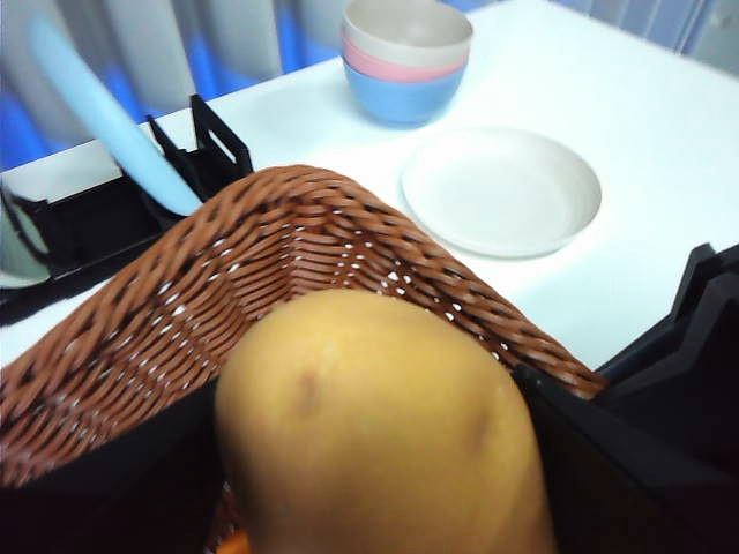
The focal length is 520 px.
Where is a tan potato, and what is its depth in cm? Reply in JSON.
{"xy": [381, 439], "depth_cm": 8.5}
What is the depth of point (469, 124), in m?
0.66
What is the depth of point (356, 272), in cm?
33.1
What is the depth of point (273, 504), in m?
0.09
